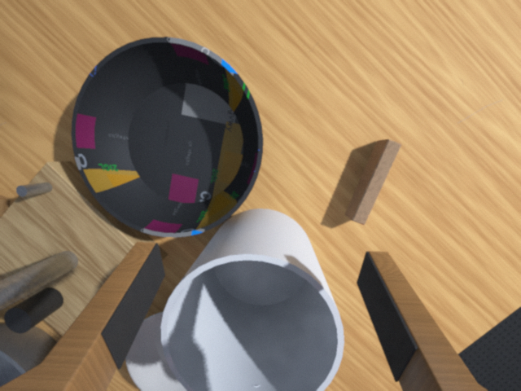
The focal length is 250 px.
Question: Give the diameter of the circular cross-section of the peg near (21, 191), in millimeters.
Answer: 8mm

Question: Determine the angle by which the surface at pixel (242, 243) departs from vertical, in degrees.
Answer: 0°

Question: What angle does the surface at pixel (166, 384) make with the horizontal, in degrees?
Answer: 48°

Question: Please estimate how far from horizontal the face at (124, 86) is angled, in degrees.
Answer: 65°

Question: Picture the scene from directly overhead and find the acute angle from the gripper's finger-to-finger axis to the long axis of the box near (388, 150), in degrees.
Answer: 72°

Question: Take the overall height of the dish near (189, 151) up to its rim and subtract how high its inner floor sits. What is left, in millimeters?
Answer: 37mm

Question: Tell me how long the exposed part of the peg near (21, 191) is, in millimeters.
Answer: 20mm

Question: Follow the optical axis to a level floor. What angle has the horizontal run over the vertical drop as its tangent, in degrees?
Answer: 10°

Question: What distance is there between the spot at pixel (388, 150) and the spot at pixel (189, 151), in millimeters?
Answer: 154mm

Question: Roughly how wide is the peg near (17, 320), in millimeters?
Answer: 21mm

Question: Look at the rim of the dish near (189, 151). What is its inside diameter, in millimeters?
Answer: 127mm

